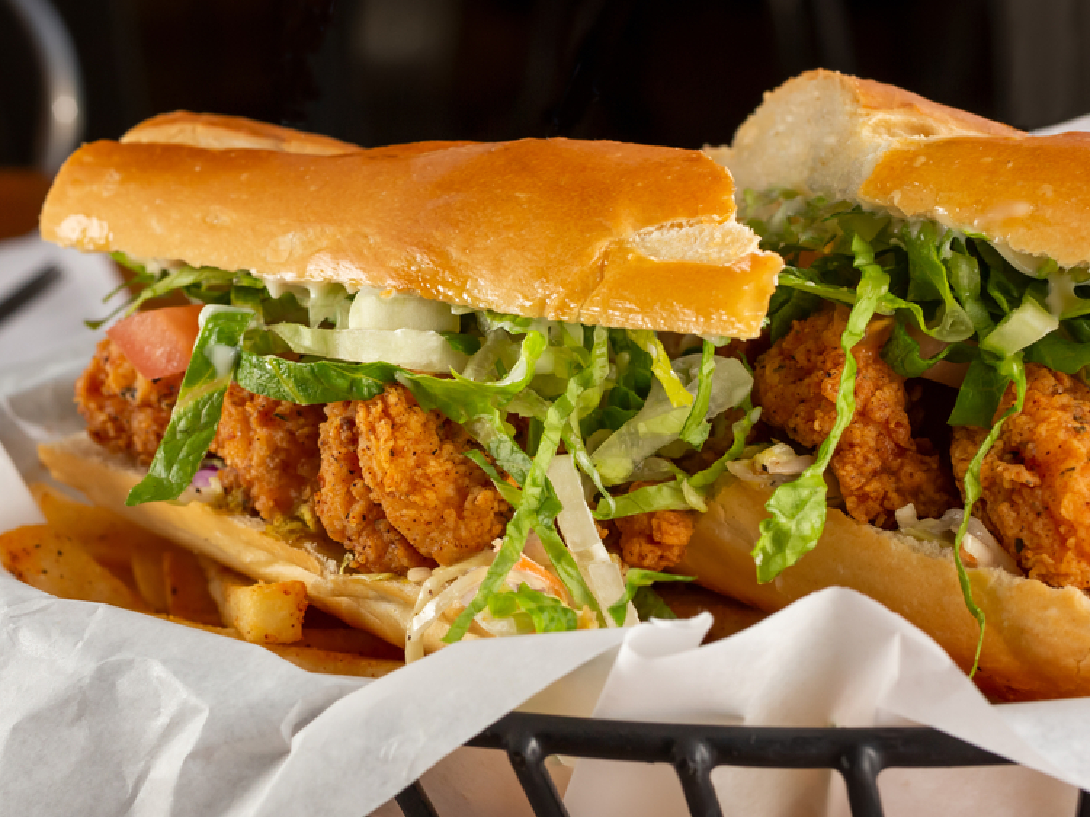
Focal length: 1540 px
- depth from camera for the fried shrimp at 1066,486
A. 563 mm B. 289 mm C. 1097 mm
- B
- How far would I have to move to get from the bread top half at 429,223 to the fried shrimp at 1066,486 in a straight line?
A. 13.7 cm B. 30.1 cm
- A
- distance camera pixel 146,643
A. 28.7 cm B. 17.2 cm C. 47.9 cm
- A
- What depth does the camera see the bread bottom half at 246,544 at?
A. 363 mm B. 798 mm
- A
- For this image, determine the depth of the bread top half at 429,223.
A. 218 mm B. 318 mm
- B
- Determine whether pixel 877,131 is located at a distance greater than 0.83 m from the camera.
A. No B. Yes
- A
